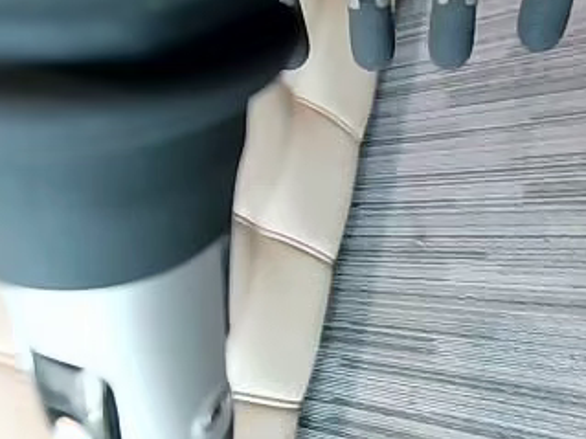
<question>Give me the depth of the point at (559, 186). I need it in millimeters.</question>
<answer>706 mm</answer>
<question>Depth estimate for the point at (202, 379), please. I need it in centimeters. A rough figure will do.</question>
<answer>8 cm</answer>
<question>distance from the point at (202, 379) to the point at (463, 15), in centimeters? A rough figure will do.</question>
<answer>12 cm</answer>
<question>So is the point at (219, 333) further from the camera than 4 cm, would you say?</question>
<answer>yes</answer>
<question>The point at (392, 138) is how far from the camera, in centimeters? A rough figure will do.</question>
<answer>90 cm</answer>
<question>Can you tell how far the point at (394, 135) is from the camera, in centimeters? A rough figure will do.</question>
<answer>90 cm</answer>
